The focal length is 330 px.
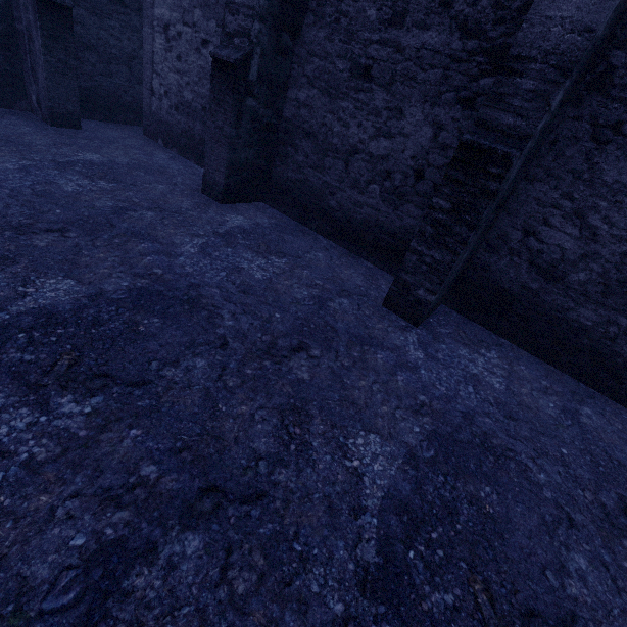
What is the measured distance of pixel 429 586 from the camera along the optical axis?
79.4 inches

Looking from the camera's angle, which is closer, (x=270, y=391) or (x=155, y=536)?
(x=155, y=536)

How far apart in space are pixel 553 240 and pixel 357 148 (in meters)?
3.25

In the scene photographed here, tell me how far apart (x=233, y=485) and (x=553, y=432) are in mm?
3455

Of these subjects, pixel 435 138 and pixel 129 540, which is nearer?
pixel 129 540

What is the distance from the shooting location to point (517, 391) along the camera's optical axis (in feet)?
13.2

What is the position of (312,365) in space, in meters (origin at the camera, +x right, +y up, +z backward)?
(-0.01, -0.53, -3.33)

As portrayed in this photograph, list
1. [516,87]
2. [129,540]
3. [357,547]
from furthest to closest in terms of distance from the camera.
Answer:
[516,87], [357,547], [129,540]

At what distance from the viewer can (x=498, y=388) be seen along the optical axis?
396cm

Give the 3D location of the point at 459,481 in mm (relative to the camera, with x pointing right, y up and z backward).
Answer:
(1195, -1380, -2706)

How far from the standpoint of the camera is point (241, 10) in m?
4.86

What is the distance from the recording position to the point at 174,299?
354cm

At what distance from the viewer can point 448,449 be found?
2950 millimetres

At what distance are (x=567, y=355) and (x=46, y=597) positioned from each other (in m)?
5.81

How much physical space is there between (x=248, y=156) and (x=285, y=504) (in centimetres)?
593

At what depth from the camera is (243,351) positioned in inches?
126

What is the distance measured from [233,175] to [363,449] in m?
5.42

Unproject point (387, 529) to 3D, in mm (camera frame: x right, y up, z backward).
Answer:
(500, -1460, -2220)

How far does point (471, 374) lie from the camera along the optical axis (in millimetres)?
4035

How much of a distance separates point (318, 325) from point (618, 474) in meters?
3.42

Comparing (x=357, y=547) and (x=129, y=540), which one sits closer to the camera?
(x=129, y=540)

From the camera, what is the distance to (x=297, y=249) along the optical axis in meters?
5.59

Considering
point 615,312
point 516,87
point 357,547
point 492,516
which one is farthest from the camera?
point 615,312
